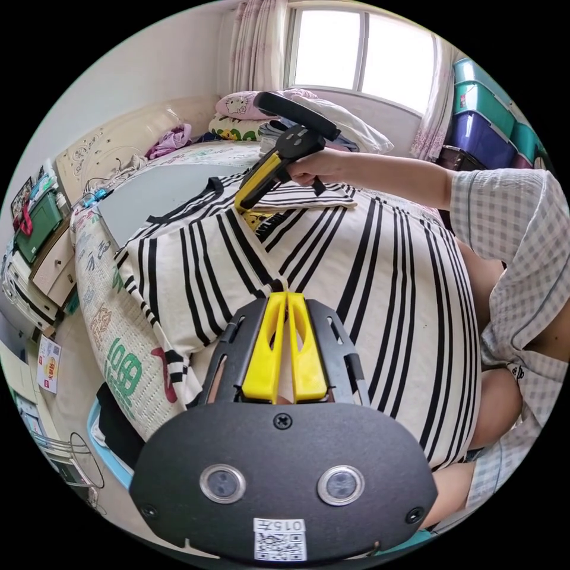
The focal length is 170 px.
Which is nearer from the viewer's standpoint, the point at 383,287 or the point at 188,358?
the point at 188,358

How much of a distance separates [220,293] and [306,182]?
0.732 ft

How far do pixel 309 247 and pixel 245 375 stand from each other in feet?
0.753

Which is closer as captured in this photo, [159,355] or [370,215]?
[159,355]

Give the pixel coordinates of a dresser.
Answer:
[47,255]

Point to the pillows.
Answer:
(237, 107)

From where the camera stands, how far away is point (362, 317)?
0.197 meters

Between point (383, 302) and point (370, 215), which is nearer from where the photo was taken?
point (383, 302)

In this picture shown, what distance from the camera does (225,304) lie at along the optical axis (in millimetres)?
195

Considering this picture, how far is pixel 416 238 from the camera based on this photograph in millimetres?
309

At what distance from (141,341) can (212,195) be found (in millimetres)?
370

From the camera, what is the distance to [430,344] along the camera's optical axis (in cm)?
17.1

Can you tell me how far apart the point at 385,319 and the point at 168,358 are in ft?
0.881

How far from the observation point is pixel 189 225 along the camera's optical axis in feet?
0.936

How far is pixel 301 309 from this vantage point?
10.6 centimetres

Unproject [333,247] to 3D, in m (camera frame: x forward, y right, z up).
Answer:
(0.266, 0.077, 0.070)

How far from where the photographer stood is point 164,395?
14.4 cm

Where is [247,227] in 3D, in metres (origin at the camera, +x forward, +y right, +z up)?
(0.264, -0.067, 0.106)

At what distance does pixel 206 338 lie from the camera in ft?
0.562
